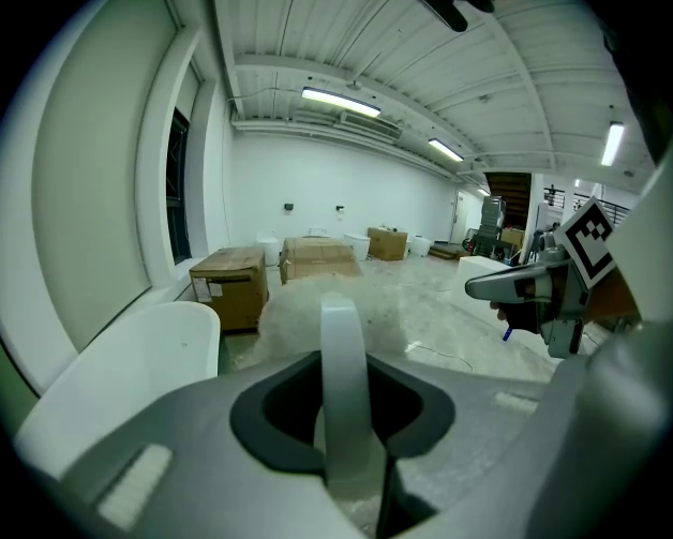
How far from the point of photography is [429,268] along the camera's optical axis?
301.5 centimetres

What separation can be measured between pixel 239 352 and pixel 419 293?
1995 mm

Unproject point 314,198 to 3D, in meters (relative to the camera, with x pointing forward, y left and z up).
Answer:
(2.990, 0.426, 1.379)

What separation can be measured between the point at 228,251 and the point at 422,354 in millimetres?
1781

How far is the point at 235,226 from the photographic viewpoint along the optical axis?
99.25 inches

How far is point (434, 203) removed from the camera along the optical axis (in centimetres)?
418.3

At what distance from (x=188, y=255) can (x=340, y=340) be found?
206.0cm

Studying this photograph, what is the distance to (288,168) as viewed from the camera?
262.1 centimetres

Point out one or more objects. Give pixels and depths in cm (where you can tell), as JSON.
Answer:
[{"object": "handle", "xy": [341, 371], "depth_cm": 7.6}, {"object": "bathtub", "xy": [121, 371]}]

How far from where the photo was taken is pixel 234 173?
7.414 feet

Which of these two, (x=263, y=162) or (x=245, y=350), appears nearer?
(x=245, y=350)

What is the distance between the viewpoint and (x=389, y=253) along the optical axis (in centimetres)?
327.3

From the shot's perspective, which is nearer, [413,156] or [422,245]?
[413,156]

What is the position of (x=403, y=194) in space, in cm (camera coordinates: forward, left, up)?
(369.0, -167.5, 188.9)

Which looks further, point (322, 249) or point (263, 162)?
point (263, 162)

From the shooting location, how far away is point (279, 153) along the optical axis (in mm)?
2460

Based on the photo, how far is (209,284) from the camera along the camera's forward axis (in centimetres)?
85.2

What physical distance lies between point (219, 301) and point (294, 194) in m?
2.492
